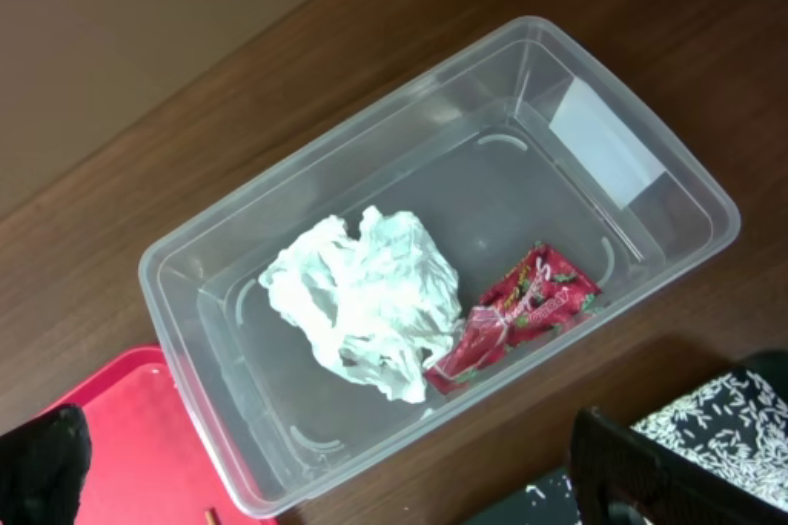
Question: Please estimate the fingertips' distance from the napkin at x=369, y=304.
Answer: approx. 264 millimeters

